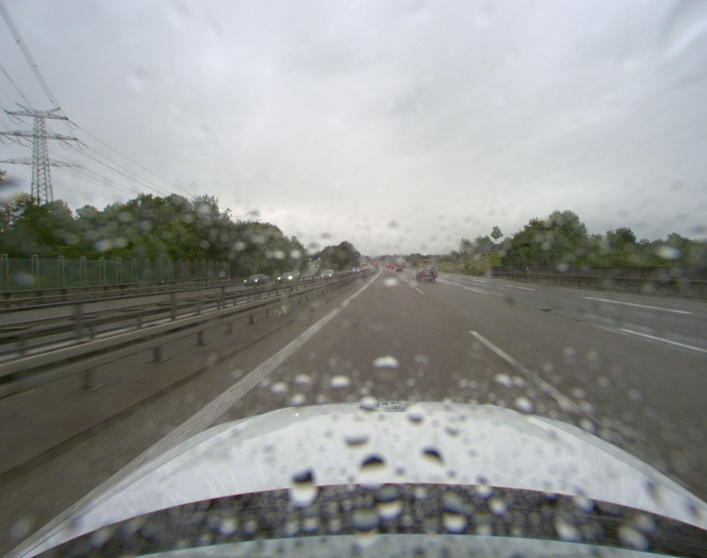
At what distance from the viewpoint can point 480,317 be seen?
1047 centimetres

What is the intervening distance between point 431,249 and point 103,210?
67792 mm

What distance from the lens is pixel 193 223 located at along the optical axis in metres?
57.0

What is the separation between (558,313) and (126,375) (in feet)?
37.6

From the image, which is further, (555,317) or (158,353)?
(555,317)

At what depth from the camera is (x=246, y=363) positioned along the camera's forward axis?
20.5 ft

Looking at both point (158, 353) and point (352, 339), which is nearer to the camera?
point (158, 353)

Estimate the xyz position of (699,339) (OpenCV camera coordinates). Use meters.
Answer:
(7.06, 1.22, 6.75)

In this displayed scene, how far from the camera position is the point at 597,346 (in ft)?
21.2

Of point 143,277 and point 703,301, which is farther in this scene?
point 143,277

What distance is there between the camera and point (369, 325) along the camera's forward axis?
31.7 feet

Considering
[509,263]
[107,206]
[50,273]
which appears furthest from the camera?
[107,206]

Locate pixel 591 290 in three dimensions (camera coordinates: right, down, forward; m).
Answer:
(14.03, 0.71, 19.93)

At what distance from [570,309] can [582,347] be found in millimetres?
6700

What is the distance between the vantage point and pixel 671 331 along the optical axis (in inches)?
299

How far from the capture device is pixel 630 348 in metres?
6.17

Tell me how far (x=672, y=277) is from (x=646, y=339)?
52.5ft

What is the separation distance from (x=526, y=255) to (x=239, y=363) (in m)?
43.9

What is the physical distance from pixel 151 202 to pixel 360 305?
188 feet

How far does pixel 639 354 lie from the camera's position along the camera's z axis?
5.83 metres

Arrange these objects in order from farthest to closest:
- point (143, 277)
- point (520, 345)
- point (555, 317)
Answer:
point (143, 277) → point (555, 317) → point (520, 345)

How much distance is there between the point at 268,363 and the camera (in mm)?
6110

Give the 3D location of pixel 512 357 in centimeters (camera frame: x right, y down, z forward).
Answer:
(267, 130, 581)
